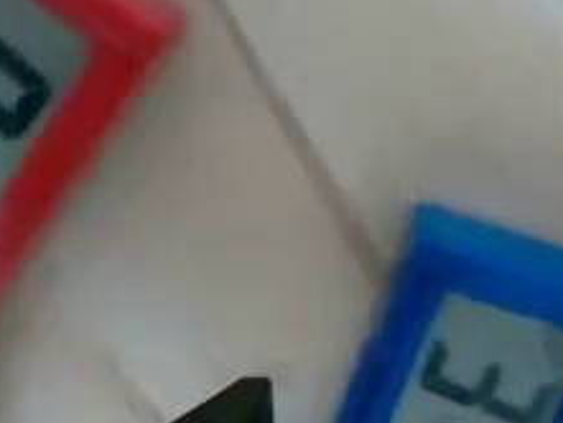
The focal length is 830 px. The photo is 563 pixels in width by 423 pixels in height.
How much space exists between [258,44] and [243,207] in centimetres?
2.3

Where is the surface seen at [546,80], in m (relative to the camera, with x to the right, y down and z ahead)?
(0.037, -0.018, 0.112)

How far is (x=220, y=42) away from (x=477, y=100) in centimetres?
3.6

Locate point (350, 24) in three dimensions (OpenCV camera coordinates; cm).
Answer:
(1.0, -2.5, 11.3)

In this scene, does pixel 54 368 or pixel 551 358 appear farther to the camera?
pixel 54 368

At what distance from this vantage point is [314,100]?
11.6 cm

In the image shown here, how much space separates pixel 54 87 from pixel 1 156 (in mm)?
12

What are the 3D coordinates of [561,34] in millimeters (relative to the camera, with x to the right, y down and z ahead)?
(38, -24, 110)

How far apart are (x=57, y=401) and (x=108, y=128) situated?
0.168ft

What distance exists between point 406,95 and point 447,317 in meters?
0.031

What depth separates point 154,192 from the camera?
0.123 metres

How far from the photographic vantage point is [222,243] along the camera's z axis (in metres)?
0.124

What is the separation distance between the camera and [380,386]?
0.378 ft

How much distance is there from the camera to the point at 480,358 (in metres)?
0.112

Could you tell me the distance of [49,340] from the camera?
133 millimetres

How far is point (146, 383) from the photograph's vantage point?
5.25 inches

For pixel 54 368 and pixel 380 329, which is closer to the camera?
pixel 380 329

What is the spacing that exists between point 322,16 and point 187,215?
34 millimetres

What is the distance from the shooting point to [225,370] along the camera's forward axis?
5.16 inches

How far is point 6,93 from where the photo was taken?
0.108 m
